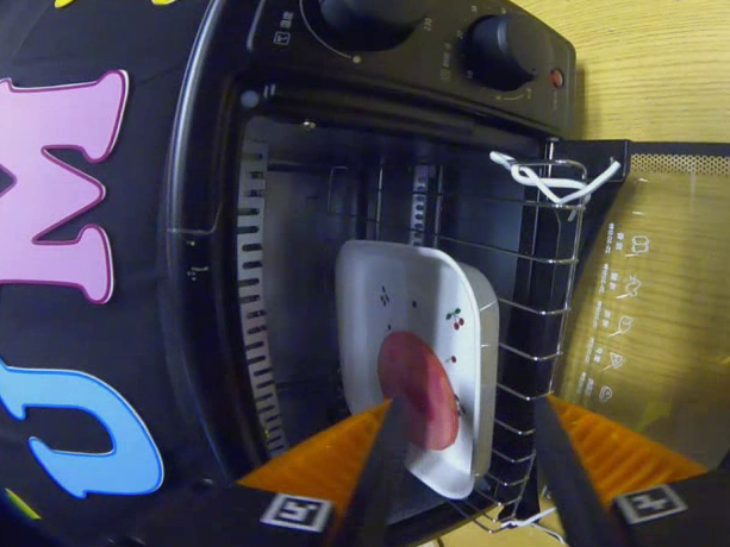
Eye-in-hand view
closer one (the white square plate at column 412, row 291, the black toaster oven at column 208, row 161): the black toaster oven
